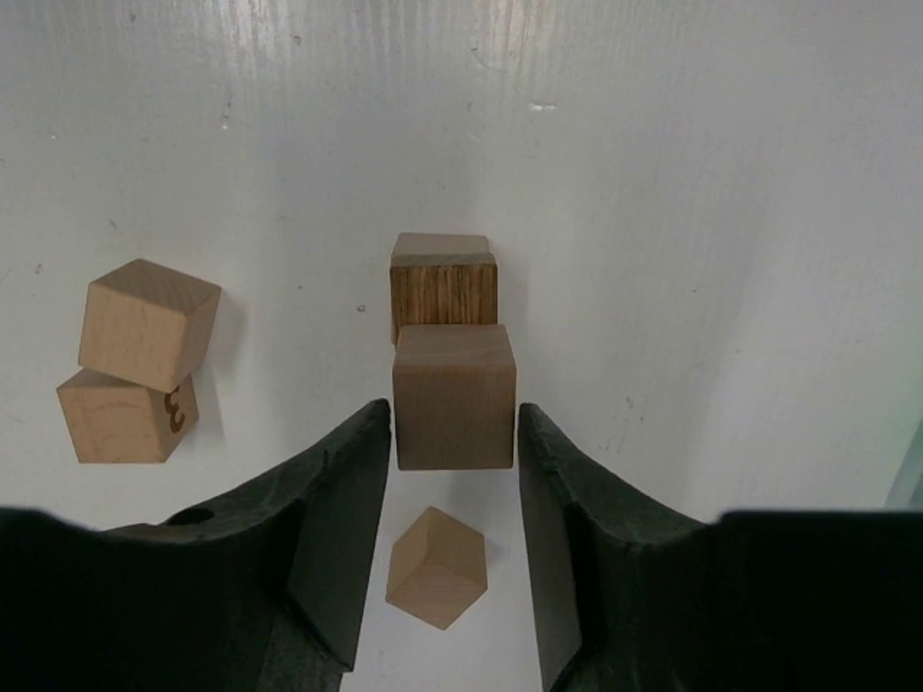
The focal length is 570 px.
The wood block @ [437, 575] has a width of 4.3 cm.
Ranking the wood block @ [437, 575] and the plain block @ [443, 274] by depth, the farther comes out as the wood block.
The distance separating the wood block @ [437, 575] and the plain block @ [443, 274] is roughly 12.6 cm.
